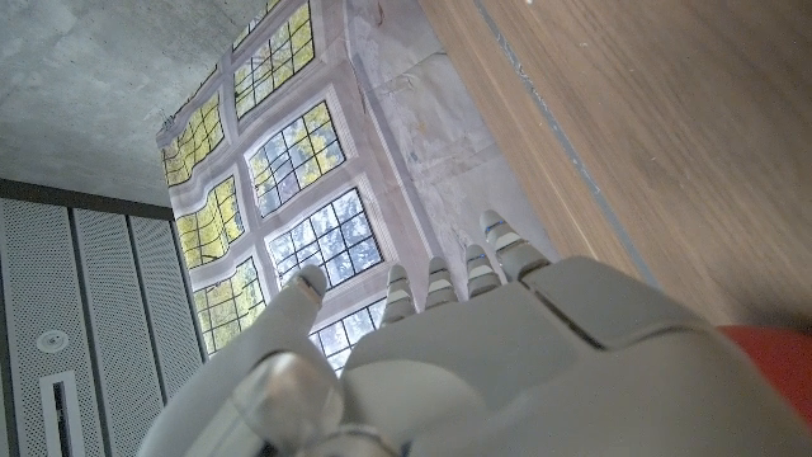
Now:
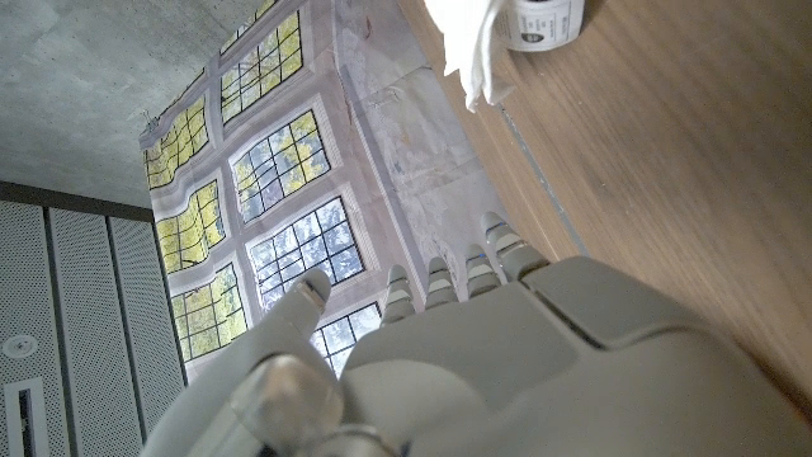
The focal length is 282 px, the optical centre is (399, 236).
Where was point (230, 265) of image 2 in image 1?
[250, 259]
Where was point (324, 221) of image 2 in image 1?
[340, 213]
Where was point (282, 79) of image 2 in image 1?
[294, 71]
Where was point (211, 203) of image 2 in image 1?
[229, 199]
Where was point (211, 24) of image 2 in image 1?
[222, 20]
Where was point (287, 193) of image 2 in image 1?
[303, 186]
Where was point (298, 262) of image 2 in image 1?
[317, 254]
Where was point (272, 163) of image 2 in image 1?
[287, 156]
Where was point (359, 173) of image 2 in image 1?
[375, 163]
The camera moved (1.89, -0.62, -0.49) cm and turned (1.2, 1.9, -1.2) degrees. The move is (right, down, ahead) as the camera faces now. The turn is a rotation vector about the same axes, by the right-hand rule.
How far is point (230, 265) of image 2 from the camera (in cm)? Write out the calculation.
In image 1: (250, 259)
Lens distortion: small
Without the rotation = (250, 259) rotated by (-1.2, -1.9, 1.2) degrees = (237, 262)
Disparity in x = 237 - 230 = 7 px, too small to triangulate
Depth by eye ≈ 71.6 cm
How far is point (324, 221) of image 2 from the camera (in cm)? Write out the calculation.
In image 1: (340, 213)
Lens distortion: small
Without the rotation = (340, 213) rotated by (-1.2, -1.9, 1.2) degrees = (331, 217)
Disparity in x = 331 - 324 = 7 px, too small to triangulate
Depth by eye ≈ 63.2 cm
